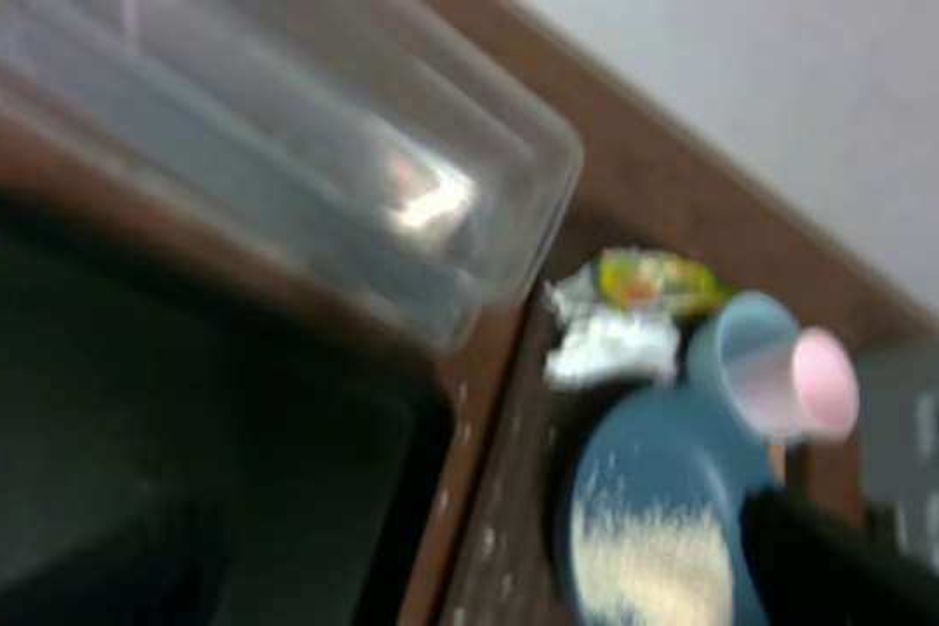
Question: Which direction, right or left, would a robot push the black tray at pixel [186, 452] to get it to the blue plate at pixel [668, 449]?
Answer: right

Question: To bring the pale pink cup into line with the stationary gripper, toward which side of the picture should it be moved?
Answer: left

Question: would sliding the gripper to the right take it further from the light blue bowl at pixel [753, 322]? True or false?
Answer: false

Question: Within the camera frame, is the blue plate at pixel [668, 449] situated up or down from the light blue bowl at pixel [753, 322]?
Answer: down

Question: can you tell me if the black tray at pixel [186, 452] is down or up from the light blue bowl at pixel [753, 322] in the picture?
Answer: down

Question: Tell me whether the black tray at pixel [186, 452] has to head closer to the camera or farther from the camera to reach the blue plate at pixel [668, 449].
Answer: farther

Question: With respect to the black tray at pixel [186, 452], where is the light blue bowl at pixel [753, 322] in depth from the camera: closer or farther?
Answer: farther

